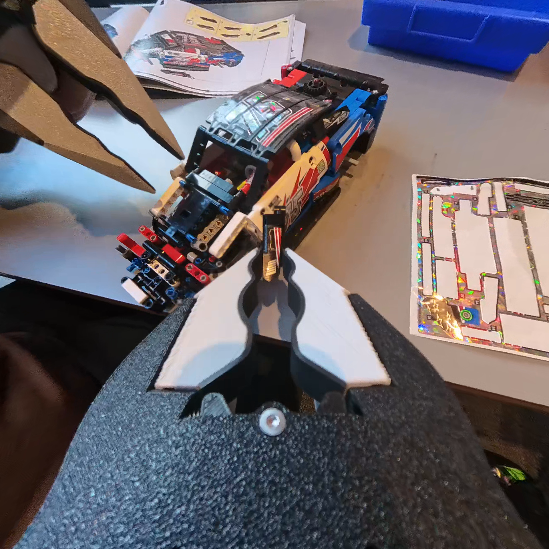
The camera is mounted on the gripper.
Is the spot at 422,35 farther from the camera than the spot at 51,245?
a) No
b) Yes
=> b)
Please give distance of the spot at 250,132 from the spot at 422,35.
a) 0.494 metres
b) 0.291 metres
=> b)
I'm wondering how far the spot at 199,204 is from the spot at 144,16.
a) 0.932 metres
b) 1.911 metres
c) 0.455 metres
d) 3.916 metres
=> c)
Estimate depth: the spot at 199,204.
a) 0.083 metres
b) 0.177 metres
=> b)
What is the distance between the camera and the spot at 449,197?
a) 0.083 metres
b) 0.212 metres
c) 0.132 metres
d) 0.052 metres
=> b)
between the spot at 144,16 and the spot at 250,132 which is further from camera
a) the spot at 144,16
b) the spot at 250,132
=> a)
